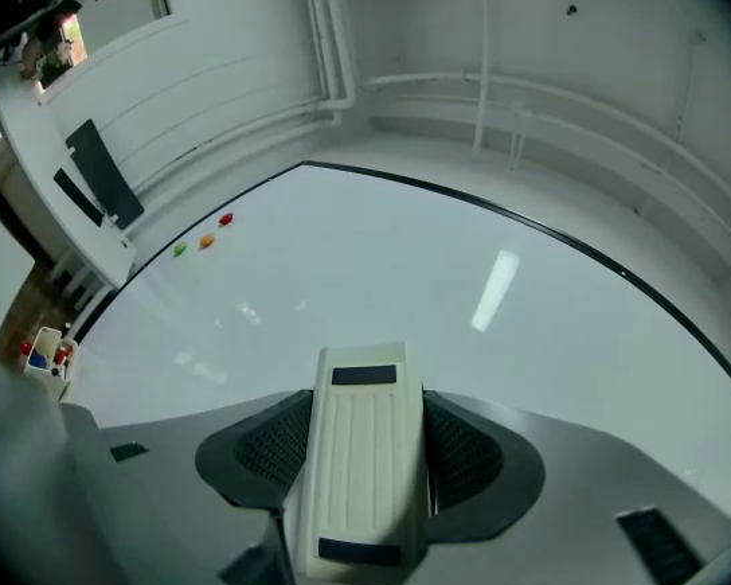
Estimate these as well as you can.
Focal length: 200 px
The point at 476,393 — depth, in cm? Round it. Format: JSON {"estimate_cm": 10}
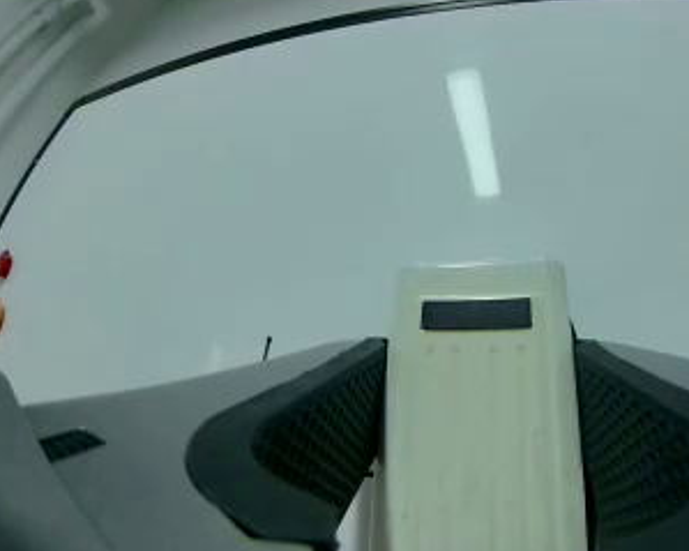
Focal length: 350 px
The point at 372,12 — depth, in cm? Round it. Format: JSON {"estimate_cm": 25}
